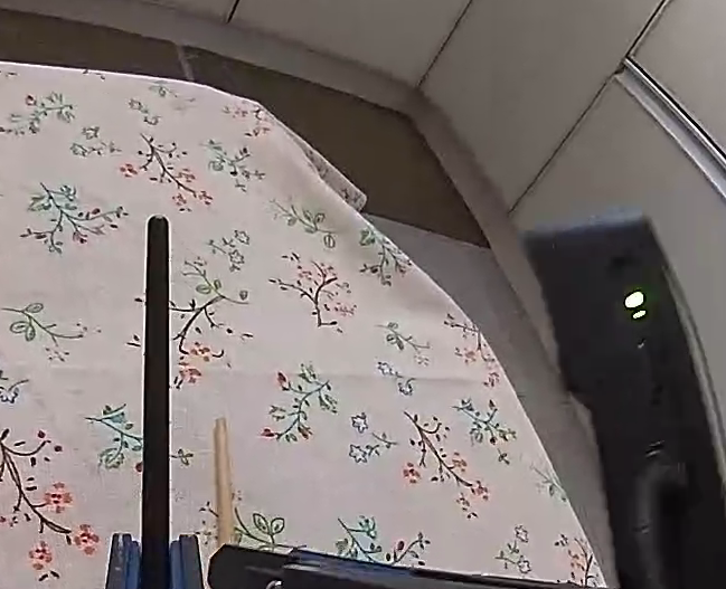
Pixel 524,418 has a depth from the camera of 40.5 centimeters.
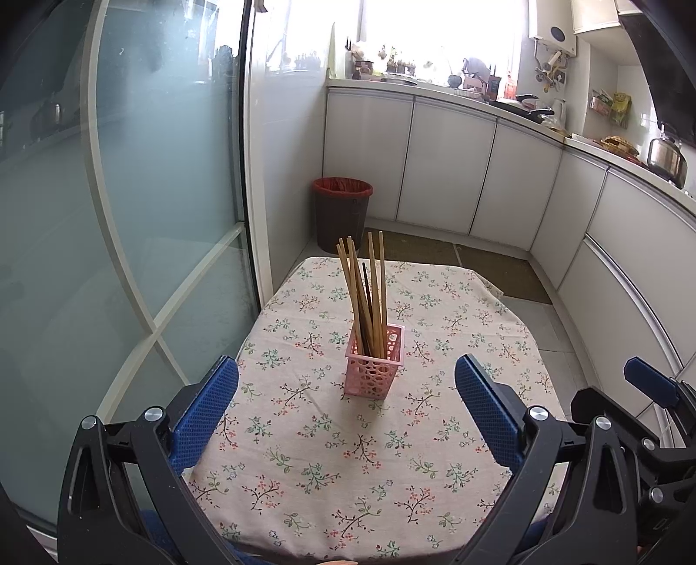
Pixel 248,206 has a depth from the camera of 42.3 centimeters.
